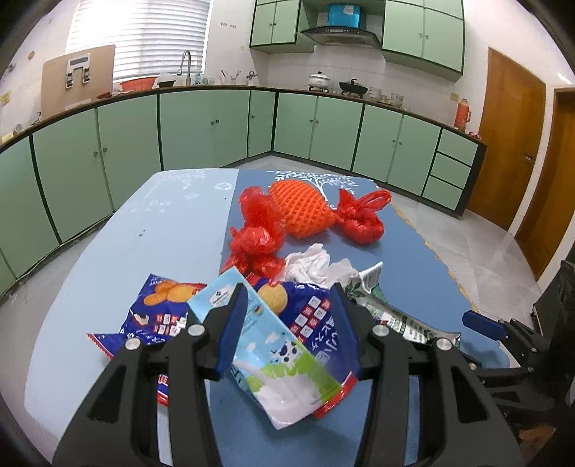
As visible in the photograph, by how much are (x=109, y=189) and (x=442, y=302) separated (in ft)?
5.11

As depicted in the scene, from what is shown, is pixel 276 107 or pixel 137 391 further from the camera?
pixel 276 107

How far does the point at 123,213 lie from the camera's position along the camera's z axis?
307 mm

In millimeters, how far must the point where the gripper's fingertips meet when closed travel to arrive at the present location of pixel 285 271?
89

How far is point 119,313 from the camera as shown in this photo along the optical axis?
0.537 feet

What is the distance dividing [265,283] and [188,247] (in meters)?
0.13

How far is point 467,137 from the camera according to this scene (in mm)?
1284

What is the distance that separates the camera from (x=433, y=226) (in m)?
1.47

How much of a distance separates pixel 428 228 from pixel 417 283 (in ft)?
4.91

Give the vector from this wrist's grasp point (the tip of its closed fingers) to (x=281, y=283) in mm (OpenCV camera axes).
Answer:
(-6, 8, 57)

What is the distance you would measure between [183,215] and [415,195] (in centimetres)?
203.2

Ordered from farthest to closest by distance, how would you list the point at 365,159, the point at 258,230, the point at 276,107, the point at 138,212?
the point at 276,107, the point at 365,159, the point at 138,212, the point at 258,230

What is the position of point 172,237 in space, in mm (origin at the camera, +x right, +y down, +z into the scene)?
(-159, 4, 272)

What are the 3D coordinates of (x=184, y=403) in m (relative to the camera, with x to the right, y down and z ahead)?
(-0.029, 0.046, 0.042)

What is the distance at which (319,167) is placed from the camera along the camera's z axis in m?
2.20

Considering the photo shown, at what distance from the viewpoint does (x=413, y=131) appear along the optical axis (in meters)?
1.54

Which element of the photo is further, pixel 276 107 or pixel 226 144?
pixel 276 107

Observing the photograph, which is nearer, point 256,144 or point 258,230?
point 258,230

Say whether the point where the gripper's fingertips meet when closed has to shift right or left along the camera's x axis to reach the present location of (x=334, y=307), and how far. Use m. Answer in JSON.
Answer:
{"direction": "right", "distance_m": 0.024}

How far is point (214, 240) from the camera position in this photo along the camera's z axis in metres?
0.28

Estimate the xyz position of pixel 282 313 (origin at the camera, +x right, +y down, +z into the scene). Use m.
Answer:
(-0.006, 0.064, 0.173)

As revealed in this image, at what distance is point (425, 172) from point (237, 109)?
1755mm

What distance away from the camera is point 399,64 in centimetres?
161.4

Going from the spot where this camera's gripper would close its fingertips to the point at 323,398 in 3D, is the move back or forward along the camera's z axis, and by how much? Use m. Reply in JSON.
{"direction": "back", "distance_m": 0.035}

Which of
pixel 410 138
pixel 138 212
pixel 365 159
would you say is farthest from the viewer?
pixel 365 159

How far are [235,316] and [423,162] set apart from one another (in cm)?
207.3

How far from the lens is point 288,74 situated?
231.9 centimetres
